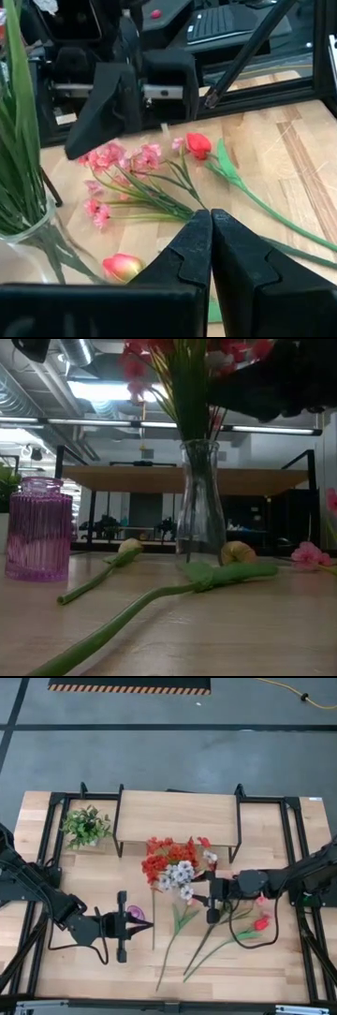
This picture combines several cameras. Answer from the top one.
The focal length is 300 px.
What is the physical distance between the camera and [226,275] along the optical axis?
0.080 metres

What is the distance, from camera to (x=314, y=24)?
0.503 meters

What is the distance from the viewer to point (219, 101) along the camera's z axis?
1.958 feet

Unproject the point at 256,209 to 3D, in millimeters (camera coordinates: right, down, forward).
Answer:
(110, 51, 374)

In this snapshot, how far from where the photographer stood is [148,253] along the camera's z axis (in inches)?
14.10

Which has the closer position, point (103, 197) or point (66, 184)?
point (103, 197)

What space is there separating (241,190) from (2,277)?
32.9 cm

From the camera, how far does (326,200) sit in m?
0.358

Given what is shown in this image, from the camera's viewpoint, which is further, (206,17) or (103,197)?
(206,17)

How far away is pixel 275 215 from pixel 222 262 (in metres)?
0.295

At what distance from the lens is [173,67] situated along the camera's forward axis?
229 millimetres

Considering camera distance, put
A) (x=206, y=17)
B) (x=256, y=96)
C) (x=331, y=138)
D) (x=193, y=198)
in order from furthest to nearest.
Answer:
(x=206, y=17)
(x=256, y=96)
(x=331, y=138)
(x=193, y=198)

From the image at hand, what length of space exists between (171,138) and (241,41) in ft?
1.284

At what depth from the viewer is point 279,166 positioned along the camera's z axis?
43.2 cm

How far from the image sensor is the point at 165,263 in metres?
0.066

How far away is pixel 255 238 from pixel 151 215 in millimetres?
336

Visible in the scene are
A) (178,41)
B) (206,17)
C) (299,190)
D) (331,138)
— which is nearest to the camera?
(299,190)

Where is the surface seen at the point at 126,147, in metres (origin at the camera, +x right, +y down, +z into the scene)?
(-0.080, -0.041, 0.590)

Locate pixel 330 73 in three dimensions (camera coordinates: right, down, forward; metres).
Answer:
(0.286, -0.168, 0.531)

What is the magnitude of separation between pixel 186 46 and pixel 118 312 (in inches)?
34.54

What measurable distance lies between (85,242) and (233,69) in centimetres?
39.3

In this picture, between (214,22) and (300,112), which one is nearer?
(300,112)

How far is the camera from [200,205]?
1.319ft
